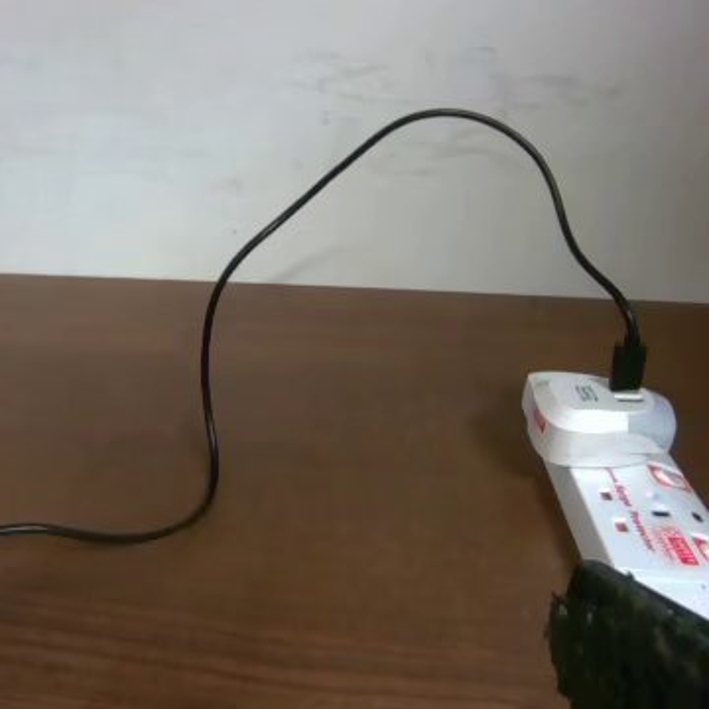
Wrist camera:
How far ahead of the fingertips, along the approach axis, is the socket near (644,501)? Answer: 18.1 cm
Estimate how far the white charger plug near (587,410) sits to the left or right of the gripper tips. Answer: right: 17.8 cm
How far forward, along the gripper's axis, is the white charger plug near (587,410) from the tips of the jaws? Answer: 23.7 cm
Does the socket near (644,501) sit on the left-hand side of the gripper in this picture? Answer: no
